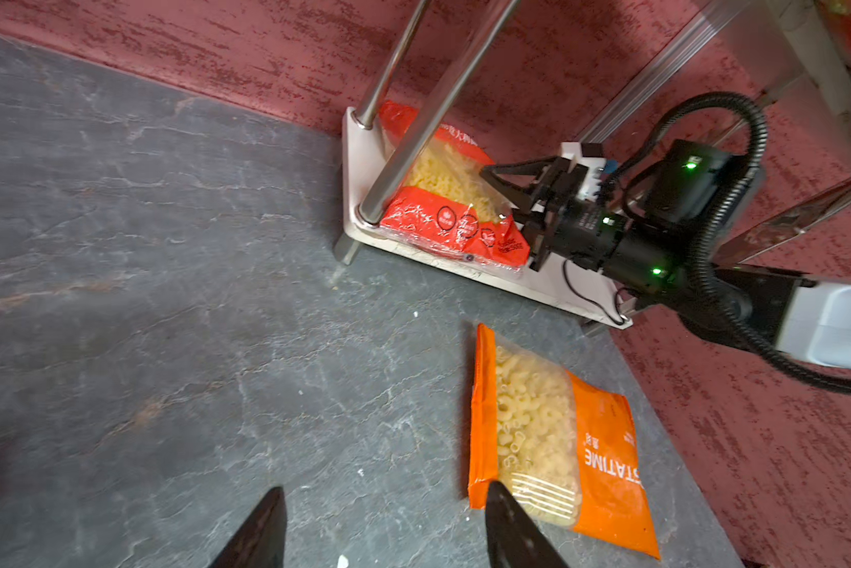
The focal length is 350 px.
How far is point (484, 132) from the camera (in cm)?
63.5
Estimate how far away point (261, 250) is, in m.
0.347
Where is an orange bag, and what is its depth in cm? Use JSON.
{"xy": [551, 429], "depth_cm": 37.5}
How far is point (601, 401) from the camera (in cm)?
44.1
